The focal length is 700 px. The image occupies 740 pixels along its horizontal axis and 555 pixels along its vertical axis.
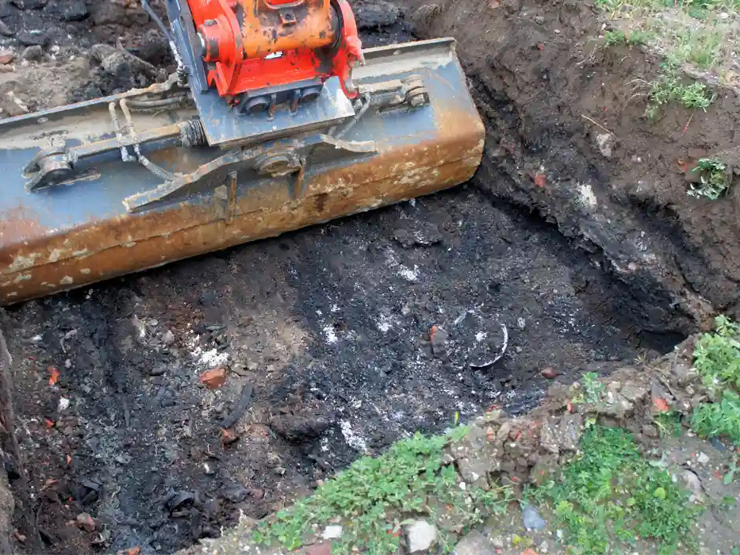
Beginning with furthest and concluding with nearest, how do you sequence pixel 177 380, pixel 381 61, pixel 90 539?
1. pixel 381 61
2. pixel 177 380
3. pixel 90 539

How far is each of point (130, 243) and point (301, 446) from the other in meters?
1.78

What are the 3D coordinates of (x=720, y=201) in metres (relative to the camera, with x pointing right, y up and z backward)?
(2.39, 0.52, -4.84)

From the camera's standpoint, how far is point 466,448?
3.49 m

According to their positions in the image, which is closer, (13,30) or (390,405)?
(390,405)

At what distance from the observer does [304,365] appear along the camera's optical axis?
189 inches

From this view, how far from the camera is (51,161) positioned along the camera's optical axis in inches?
170

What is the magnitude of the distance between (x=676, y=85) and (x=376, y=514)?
3.74 metres

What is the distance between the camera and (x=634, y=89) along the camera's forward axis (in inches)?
205

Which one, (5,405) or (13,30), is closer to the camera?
(5,405)

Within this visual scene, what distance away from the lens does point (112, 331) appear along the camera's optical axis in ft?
15.7

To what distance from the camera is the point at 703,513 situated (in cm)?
336

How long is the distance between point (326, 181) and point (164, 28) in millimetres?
1571

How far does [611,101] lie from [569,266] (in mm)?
1287

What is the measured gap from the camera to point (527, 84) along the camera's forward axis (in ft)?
18.9

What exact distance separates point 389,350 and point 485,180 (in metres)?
1.91

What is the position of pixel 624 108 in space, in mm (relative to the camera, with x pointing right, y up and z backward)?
(1895, 1261, -5266)

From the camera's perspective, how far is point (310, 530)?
3.22m

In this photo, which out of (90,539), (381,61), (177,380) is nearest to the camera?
(90,539)

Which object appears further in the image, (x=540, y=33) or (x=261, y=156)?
(x=540, y=33)

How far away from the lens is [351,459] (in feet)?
14.3

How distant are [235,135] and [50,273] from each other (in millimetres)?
1550

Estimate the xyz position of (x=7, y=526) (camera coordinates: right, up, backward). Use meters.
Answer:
(-1.70, -1.17, -3.28)
